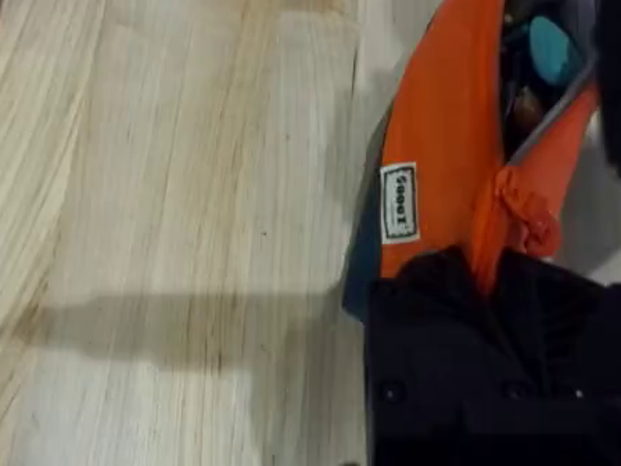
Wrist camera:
**how long is the small white sewn tag seen at x=398, y=174 actually, not in the image
(Unit: cm) Digits only.**
3.3

**Estimate the distance between the camera and the small white sewn tag seen at x=398, y=174. (Unit: cm) Digits only.**
21.1

